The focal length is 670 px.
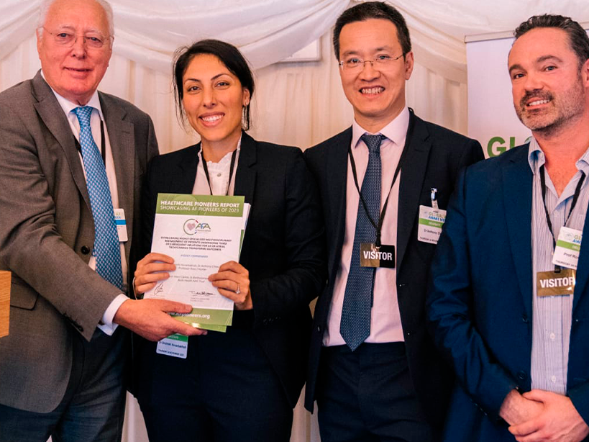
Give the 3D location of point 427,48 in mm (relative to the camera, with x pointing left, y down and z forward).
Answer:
(-642, -831, 3190)

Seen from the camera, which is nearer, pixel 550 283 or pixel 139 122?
pixel 550 283

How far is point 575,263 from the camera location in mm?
1877

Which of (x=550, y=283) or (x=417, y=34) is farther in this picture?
(x=417, y=34)

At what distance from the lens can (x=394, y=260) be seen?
2.28 m

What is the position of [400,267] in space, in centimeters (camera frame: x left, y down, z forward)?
(-36, 16, 224)

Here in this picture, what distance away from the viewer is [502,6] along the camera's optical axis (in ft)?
10.2

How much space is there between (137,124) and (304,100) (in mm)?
1047

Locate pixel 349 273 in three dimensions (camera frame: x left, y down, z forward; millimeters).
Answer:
(-194, 182, 2337)

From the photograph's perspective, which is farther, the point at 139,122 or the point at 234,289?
the point at 139,122

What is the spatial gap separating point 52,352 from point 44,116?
81 cm

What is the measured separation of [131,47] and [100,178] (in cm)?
127

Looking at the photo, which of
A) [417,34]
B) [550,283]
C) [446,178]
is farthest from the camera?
[417,34]

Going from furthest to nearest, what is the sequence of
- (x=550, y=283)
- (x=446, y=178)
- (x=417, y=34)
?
(x=417, y=34), (x=446, y=178), (x=550, y=283)

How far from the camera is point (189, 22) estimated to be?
133 inches

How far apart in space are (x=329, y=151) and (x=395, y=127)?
272 mm

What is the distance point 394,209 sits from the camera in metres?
2.35

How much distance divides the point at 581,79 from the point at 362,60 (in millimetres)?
773

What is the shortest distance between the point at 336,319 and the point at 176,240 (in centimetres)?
61

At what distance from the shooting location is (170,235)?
2.25 meters

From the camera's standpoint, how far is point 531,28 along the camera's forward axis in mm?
2115

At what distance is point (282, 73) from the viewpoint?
350cm

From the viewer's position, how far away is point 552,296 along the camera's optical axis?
191 centimetres
